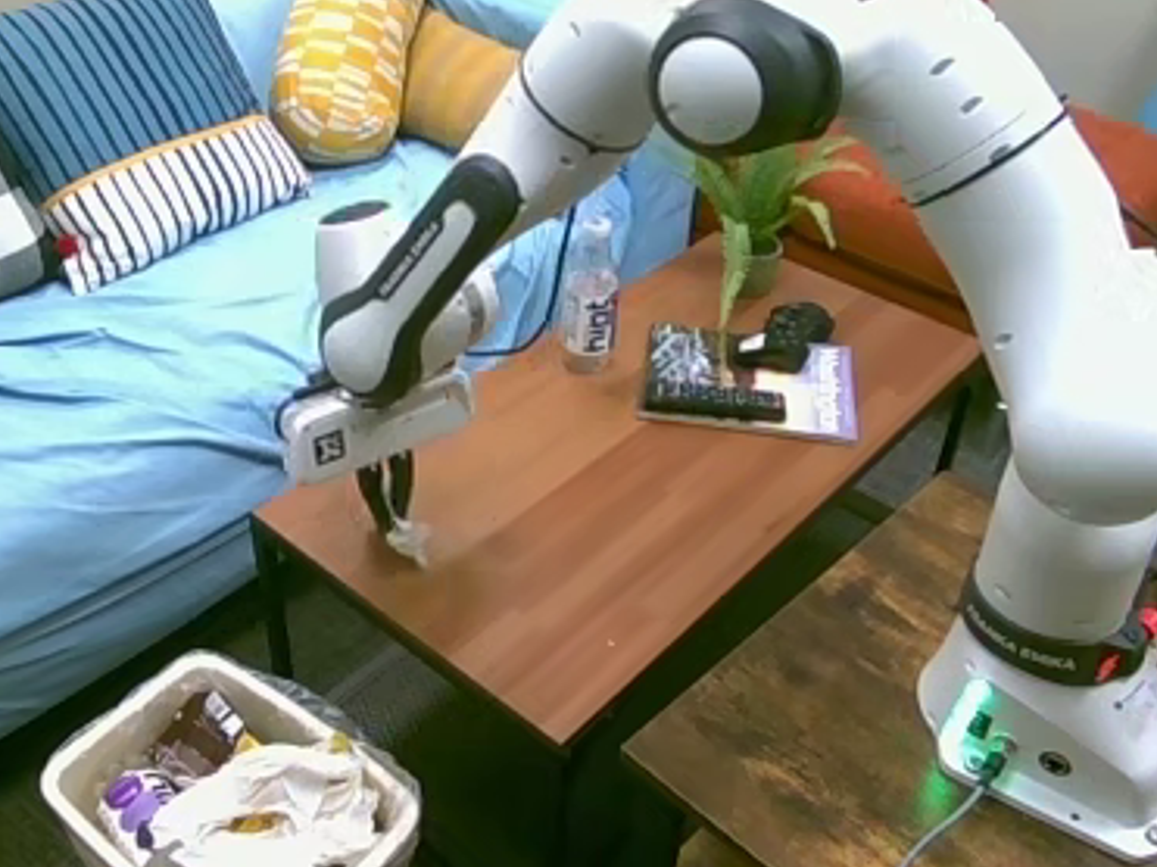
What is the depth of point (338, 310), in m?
1.024
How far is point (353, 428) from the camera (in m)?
1.189
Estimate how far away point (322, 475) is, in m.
1.184
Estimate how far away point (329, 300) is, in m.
1.127
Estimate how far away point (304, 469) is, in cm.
117.0
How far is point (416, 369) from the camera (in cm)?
101.4
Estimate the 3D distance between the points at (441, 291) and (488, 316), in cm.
13.6
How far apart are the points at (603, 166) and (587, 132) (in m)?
0.040
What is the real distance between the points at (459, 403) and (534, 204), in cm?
35.9
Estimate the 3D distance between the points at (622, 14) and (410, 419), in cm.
49.9
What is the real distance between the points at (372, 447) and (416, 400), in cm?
6.3
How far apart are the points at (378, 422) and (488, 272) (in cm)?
20.2
